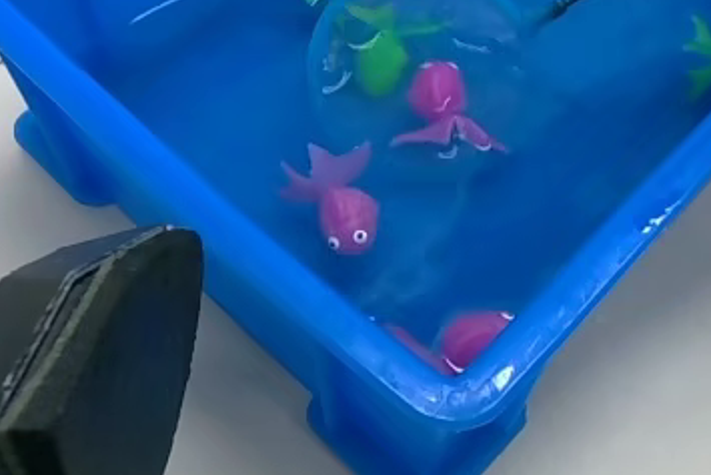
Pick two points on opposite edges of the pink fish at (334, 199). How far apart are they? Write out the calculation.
Actual size ≈ 2.3 cm
Endpoints: (299, 201), (373, 198)
Size in the image = √((373 − 299)² + (201 − 198)²) = 74 px
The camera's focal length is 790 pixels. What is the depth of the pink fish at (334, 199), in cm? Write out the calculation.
Distance = focal length × actual size / size in the image = 790 × 2.3 / 74 = 24.6 cm
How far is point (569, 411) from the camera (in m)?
0.23
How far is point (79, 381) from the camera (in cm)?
6.2
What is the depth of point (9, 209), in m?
0.25
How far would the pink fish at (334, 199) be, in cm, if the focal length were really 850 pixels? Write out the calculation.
Distance = focal length × actual size / size in the image = 850 × 2.3 / 74 = 26.4 cm
